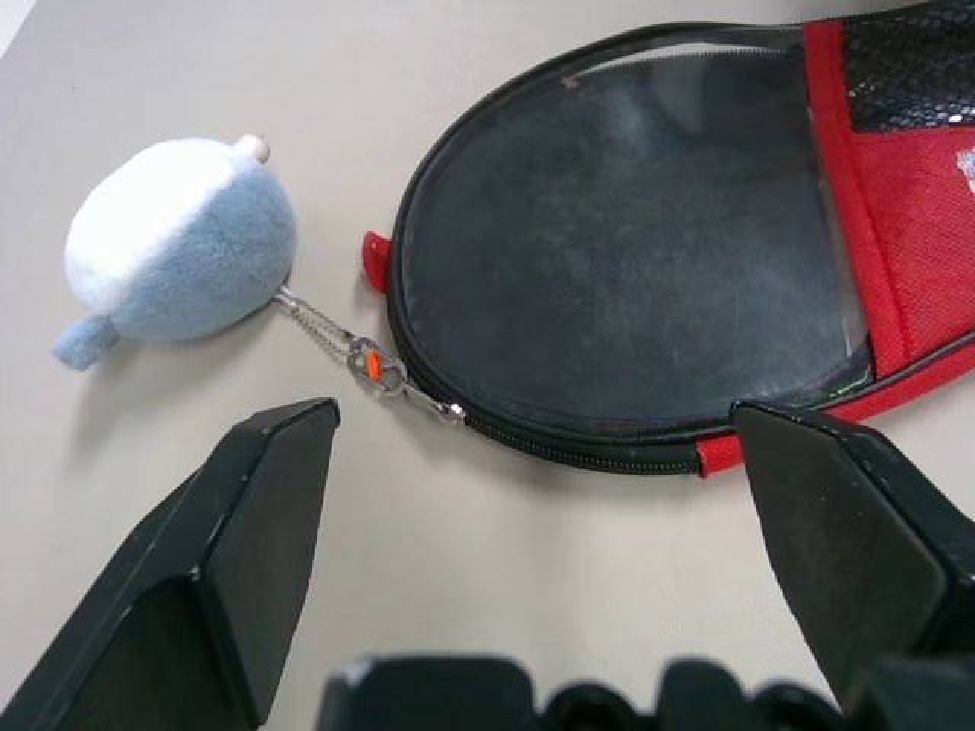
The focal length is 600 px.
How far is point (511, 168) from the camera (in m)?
0.224
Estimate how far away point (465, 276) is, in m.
0.204
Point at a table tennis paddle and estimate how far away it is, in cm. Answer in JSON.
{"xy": [640, 259], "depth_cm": 19.4}
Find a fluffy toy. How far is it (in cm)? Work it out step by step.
Location: (182, 244)
Edges: (66, 271), (293, 210)
Size in the image = √((293 − 66)² + (271 − 210)²) = 235 px
Real size ≈ 7.5 cm
Depth = focal length × real size ÷ size in the image = 600 × 7.5 ÷ 235 = 19.1 cm
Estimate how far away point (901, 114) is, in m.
0.184
